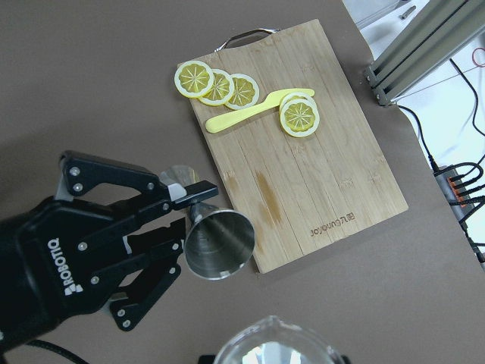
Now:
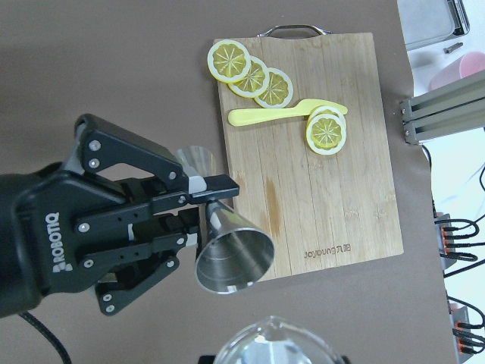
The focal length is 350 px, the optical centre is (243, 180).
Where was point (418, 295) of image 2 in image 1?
[438, 246]
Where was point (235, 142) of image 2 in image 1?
[218, 147]
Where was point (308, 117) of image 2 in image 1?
[278, 107]
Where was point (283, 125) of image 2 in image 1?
[258, 121]
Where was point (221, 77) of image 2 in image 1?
[191, 94]
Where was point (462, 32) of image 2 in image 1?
out of view
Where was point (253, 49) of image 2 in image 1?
[213, 63]
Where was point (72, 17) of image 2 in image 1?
[53, 81]
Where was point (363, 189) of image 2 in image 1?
[350, 159]
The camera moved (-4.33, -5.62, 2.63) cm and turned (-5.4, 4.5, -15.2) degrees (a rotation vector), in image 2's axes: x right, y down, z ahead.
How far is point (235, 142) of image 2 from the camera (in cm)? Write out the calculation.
Match in image 1: (218, 147)
Lens distortion: small
Corrected for the turn = (218, 147) rotated by (5.4, -4.5, 15.2) degrees = (204, 104)
Shift in y = 104 - 142 = -38 px
Pixels from centre = 104 - 180 = -76 px
Depth = (focal length · move down - pixels from centre · move ahead) / shift = (350 · (-5.62) - (-76) · 2.63) / (-38) = (-1967 - (-199.88)) / (-38) = -1767.12 / (-38) = 46.5 cm
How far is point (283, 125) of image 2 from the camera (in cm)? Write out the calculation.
Match in image 1: (258, 121)
Lens distortion: small
Corrected for the turn = (258, 121) rotated by (5.4, -4.5, 15.2) degrees = (250, 89)
Shift in y = 89 - 125 = -36 px
Pixels from centre = 89 - 180 = -91 px
Depth = (focal length · move down - pixels from centre · move ahead) / shift = (350 · (-5.62) - (-91) · 2.63) / (-36) = (-1967 - (-239.33)) / (-36) = -1727.67 / (-36) = 48.0 cm
